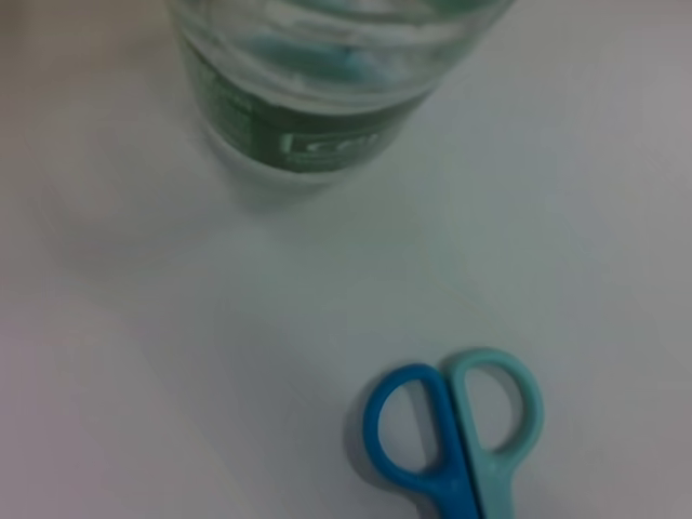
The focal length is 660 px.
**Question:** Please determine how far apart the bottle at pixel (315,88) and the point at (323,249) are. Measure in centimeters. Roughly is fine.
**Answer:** Just about 9 centimeters.

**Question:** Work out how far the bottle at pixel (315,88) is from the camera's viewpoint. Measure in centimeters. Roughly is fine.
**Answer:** The depth is 10 centimeters.

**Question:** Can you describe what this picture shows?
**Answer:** A clear container with a green label stands at the top of a pale surface, and the handles of a pair of blue and teal scissors are visible at the bottom.

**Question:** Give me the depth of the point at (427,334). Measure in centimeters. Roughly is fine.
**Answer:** Roughly 19 centimeters.

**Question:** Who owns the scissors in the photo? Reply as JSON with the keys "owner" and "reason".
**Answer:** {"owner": null, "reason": "The photo can't show who owns the scissors."}

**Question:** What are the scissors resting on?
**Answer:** The scissors are resting on a plain, pale surface.

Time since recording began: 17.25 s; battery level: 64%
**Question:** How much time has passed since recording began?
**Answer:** 17.25 s have passed since recording began.

